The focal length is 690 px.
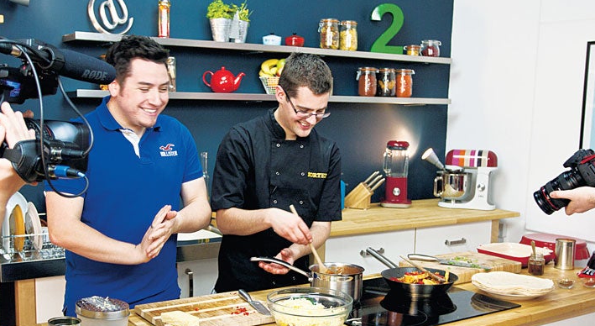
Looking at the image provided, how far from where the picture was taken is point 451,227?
4092mm

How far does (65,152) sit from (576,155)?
1.80m

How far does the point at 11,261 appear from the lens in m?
2.73

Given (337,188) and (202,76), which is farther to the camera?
(202,76)

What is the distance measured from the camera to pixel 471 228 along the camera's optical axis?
4.23m

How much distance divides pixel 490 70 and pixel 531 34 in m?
0.37

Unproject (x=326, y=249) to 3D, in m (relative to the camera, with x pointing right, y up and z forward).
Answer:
(0.15, -0.45, 3.56)

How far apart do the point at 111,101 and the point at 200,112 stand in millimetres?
1542

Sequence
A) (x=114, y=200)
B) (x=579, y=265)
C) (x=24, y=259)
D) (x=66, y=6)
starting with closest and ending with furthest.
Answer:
1. (x=114, y=200)
2. (x=24, y=259)
3. (x=66, y=6)
4. (x=579, y=265)

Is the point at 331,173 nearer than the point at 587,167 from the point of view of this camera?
No

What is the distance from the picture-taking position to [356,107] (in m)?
4.53

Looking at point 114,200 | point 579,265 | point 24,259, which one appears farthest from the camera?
point 579,265

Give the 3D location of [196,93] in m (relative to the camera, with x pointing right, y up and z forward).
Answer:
(-0.53, 0.36, 3.63)

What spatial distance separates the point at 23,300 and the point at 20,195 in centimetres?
61

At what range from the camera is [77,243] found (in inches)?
83.2

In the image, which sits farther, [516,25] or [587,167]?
[516,25]

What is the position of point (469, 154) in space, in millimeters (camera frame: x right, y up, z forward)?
(1126, 57, 4463)

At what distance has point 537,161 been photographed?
14.4 feet

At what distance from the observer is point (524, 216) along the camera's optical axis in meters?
4.45

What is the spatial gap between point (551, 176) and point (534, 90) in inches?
22.4

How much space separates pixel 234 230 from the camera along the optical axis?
2.56m

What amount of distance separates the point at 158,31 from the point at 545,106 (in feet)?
7.94

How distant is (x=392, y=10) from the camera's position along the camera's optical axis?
4488 millimetres
